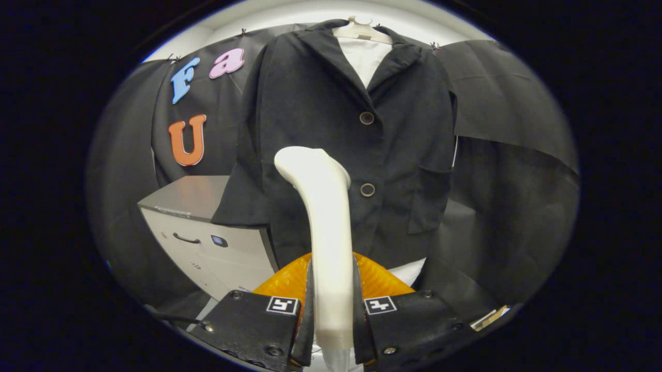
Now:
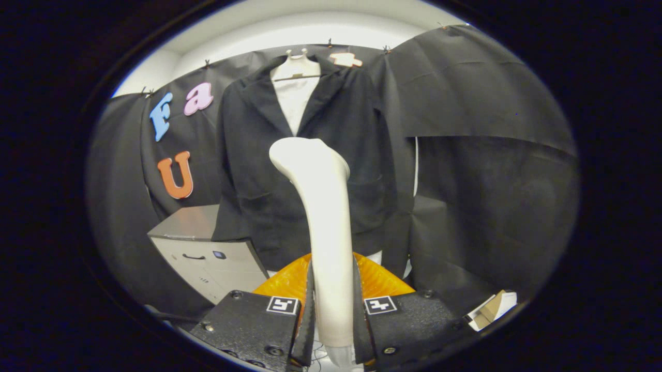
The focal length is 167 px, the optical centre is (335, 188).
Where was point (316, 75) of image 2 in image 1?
[387, 43]
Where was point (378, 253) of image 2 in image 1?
[423, 259]
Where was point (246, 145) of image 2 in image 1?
[291, 94]
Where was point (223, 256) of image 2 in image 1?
[224, 243]
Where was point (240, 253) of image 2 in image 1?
[247, 243]
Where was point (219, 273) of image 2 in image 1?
[215, 262]
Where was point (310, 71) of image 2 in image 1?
[378, 38]
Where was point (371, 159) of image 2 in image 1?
[445, 145]
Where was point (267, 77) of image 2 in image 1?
[330, 30]
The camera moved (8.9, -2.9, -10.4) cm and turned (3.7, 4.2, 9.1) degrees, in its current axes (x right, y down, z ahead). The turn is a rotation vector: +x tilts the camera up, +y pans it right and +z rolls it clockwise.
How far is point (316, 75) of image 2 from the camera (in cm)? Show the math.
In image 1: (387, 43)
Lens distortion: too large to triangulate
Estimated depth ≈ 32.8 cm
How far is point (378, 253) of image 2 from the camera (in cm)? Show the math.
In image 1: (423, 259)
Lens distortion: too large to triangulate
Estimated depth ≈ 43.4 cm
